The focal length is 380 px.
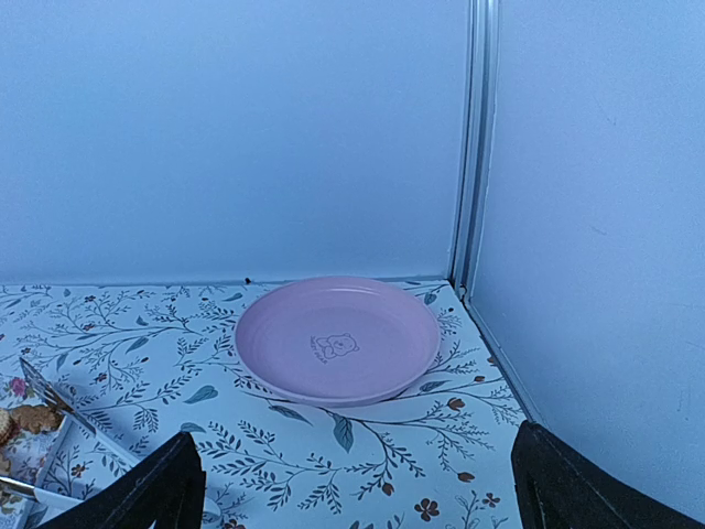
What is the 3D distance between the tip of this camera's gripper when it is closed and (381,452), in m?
0.184

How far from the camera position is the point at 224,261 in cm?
50.1

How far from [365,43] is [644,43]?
314 mm

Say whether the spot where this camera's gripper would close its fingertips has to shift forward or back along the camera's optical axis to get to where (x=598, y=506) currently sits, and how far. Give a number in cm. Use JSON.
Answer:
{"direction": "back", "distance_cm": 4.0}

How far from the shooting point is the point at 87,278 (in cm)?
48.5

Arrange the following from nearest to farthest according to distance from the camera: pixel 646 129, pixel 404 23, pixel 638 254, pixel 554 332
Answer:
pixel 646 129, pixel 638 254, pixel 554 332, pixel 404 23

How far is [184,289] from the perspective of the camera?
0.461m

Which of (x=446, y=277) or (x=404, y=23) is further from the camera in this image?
(x=446, y=277)

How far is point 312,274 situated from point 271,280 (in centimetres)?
5.8

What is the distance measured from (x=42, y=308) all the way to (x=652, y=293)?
674 mm

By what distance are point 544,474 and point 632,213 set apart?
228 mm

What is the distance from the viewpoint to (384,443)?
0.261 metres

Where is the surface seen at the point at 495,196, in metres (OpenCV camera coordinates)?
(0.180, -0.083, 0.451)

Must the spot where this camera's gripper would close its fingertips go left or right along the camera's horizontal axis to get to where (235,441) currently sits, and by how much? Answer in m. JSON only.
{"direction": "left", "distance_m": 0.093}

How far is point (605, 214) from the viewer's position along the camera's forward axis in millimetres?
251

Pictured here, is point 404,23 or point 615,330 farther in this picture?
point 404,23

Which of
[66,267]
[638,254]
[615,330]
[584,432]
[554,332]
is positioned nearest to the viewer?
[638,254]

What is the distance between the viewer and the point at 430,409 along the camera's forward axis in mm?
292

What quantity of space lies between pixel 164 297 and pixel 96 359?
136 millimetres

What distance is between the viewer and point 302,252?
0.509m

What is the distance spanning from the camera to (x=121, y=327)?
378 millimetres

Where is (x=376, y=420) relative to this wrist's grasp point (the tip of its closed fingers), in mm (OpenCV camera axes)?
(17, 74, 189)

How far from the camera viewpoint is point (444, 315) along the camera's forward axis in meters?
0.418

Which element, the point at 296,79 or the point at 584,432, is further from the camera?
the point at 296,79

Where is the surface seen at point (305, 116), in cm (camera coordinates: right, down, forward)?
(-5.9, -17.8, 43.3)

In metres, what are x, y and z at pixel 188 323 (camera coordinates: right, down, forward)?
(-0.187, 0.069, 0.394)

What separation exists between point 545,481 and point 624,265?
0.224 meters
